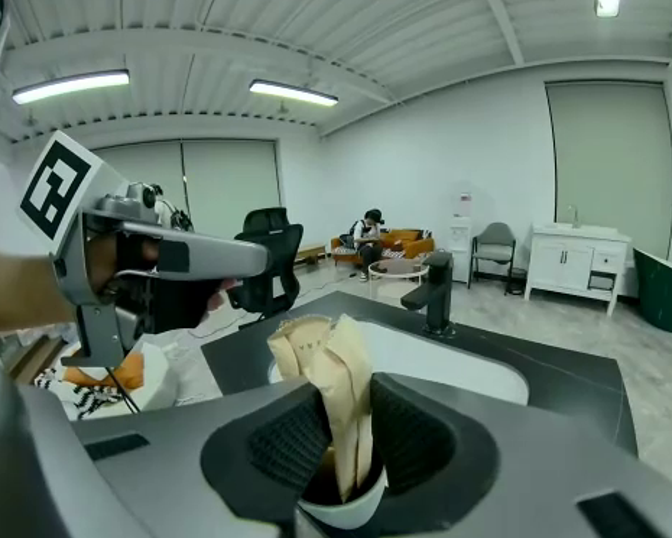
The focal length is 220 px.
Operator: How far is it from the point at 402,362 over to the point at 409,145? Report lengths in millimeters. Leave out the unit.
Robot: 3713
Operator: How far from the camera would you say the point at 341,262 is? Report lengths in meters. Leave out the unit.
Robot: 4.647
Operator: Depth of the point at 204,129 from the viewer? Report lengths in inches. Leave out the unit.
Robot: 123.9
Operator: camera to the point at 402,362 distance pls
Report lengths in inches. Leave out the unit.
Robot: 16.6
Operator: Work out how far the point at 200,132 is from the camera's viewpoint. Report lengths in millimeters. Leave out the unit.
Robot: 3115
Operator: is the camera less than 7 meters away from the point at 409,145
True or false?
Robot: true
